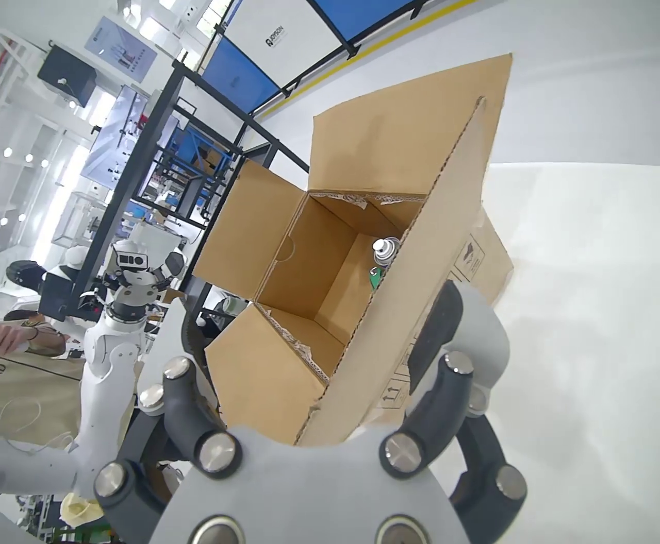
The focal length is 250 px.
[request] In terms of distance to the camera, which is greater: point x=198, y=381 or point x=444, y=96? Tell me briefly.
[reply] Of point x=198, y=381 and point x=444, y=96, the more remote from the camera is point x=444, y=96.
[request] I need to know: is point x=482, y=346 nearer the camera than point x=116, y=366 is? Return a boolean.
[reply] true
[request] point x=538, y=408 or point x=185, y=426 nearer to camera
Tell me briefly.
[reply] Of point x=538, y=408 and point x=185, y=426, the camera is closer to point x=185, y=426.
